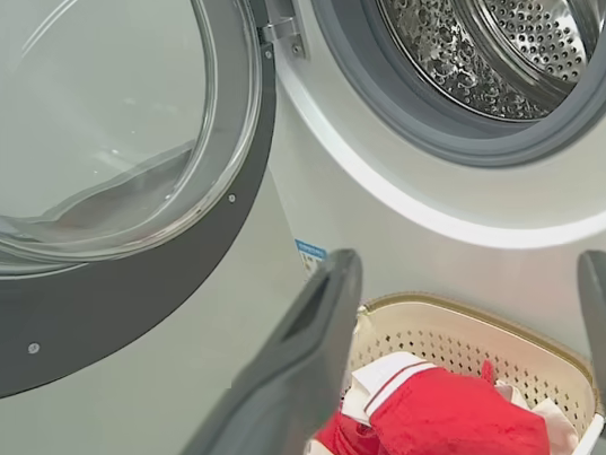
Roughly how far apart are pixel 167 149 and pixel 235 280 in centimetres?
49.6

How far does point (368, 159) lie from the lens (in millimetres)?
598

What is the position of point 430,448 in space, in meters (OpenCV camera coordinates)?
(0.107, 0.192, 0.461)

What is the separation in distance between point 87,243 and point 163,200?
0.074 meters

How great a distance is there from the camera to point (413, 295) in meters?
0.606

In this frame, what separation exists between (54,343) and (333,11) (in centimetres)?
36.3

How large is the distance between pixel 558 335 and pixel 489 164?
0.611ft

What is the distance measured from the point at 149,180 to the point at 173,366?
428 millimetres

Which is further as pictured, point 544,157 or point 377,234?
point 377,234

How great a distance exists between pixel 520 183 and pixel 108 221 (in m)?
0.340

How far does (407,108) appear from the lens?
0.541 meters

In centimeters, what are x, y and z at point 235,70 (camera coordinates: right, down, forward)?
(-5.9, -14.6, 55.8)

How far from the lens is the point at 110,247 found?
1.498 feet

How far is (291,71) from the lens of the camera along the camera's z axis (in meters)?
0.608

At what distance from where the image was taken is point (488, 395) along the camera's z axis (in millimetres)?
475

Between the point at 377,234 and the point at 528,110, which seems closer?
the point at 528,110

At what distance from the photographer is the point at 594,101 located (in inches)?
15.54

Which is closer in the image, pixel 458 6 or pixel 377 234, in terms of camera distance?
pixel 458 6

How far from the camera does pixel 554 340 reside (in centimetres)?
50.5

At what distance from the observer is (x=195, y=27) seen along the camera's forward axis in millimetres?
530

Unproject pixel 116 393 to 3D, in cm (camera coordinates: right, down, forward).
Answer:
(-25.0, 23.0, 83.8)
